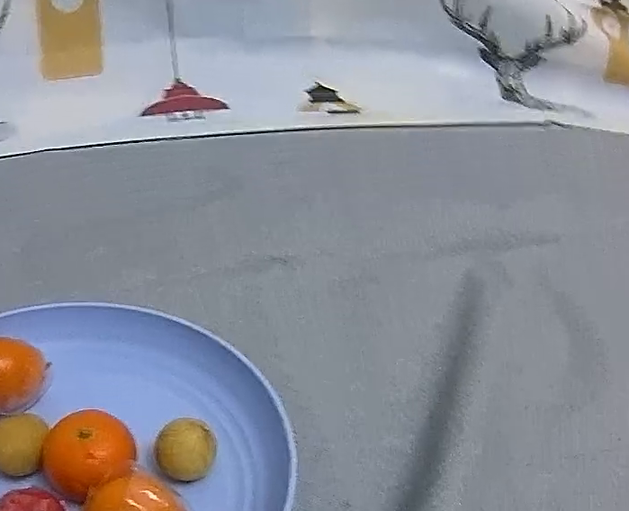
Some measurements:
the light blue plate at (222, 377) depth (centimeters) ... 30.2
straight-line distance the light blue plate at (222, 377) to the spot at pixel (183, 75) (centimeters) ... 42.2
relative depth the spot at pixel (175, 35) wrt the spot at pixel (132, 327) (centimeters) ... 31.8
depth at the spot at pixel (183, 75) (centimeters) ... 64.1
the spot at pixel (360, 68)/the spot at pixel (449, 386) closer to camera ... spot at pixel (449, 386)
sensor-to-spot at pixel (336, 64) distance (centimeters) ... 68.2
the spot at pixel (344, 175) observed depth (centimeters) ... 52.4
